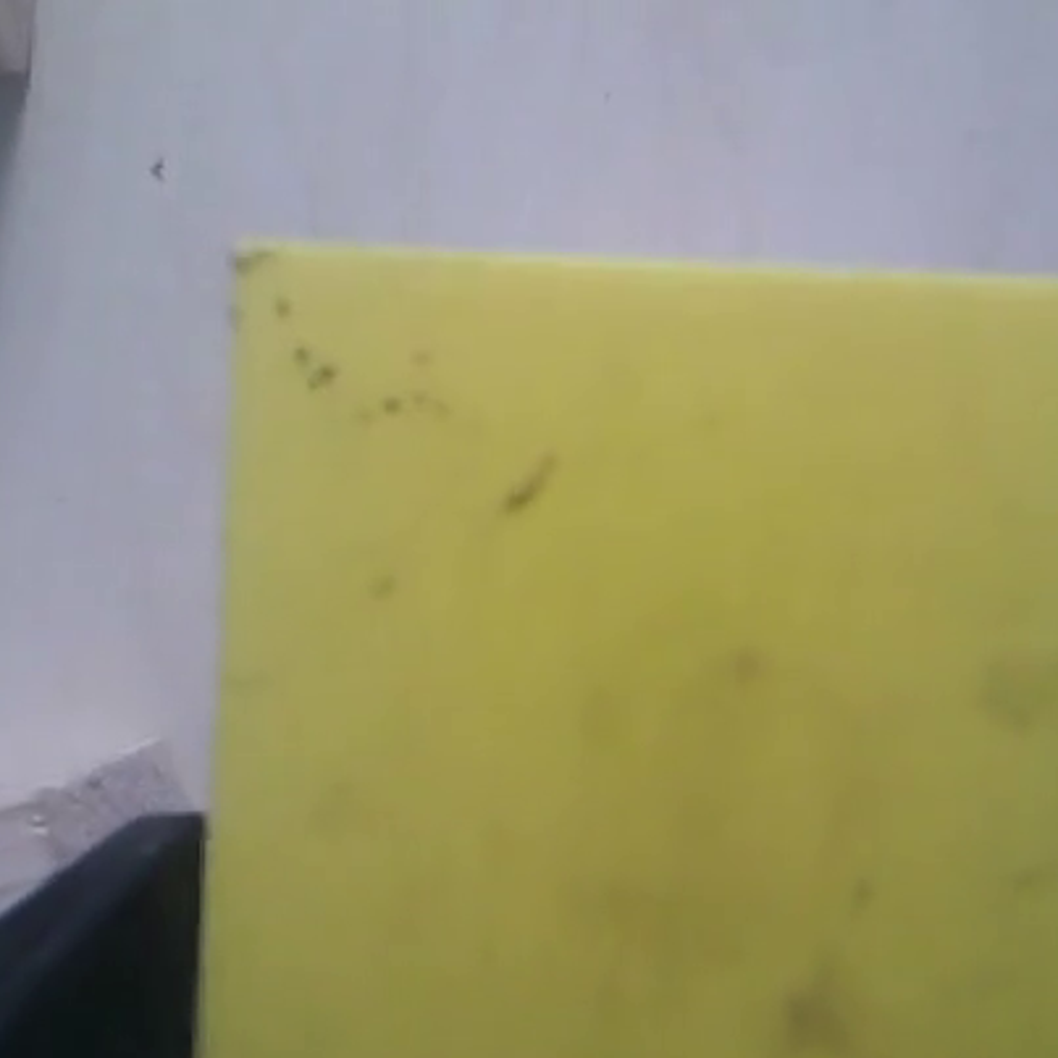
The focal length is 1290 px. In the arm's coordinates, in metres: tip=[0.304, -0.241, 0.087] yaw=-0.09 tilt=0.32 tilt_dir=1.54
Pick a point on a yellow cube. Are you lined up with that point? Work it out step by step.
Yellow cube: pixel (683, 605)
Going straight down, the gripper lands at: (611, 916)
Gap right in the image ≈ 0.005 m
Gap up in the image ≈ 0.032 m
Image right, in the arm's axes = (cos(yaw), sin(yaw)) = (cos(-0.09), sin(-0.09)) = (0.996, -0.090)
Image up, in the arm's axes = (-sin(yaw), cos(yaw)) = (0.090, 0.996)
Move = gap right * image right + gap up * image up = 0.005 * (0.996, -0.090) + 0.032 * (0.090, 0.996) = (0.008, 0.031) m
Target = tip + move = (0.304, -0.241) + (0.008, 0.031) = (0.312, -0.210) m
Length of the move = sqrt(0.008^2 + 0.031^2) = 0.032 m
Lined up (within 0.02 m)? 0.032 >= 0.02, so no
